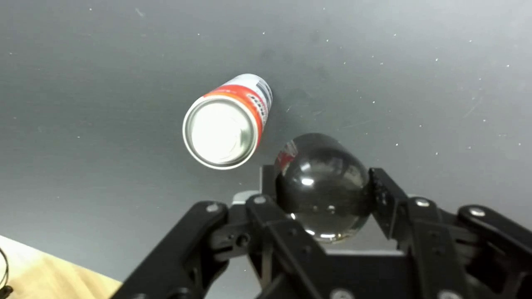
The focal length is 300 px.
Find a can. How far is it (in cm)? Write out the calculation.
Position in the image: (228, 121)
Endpoints: (212, 90), (250, 156)
Span in pixels = √((250 - 212)² + (156 - 90)²) = 76 px
Physical span ≈ 4.9 cm
Distance = focal length · physical span / span in pixels = 300 · 4.9 / 76 = 19.3 cm
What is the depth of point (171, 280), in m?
0.08
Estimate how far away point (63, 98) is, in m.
0.36
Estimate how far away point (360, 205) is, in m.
0.15
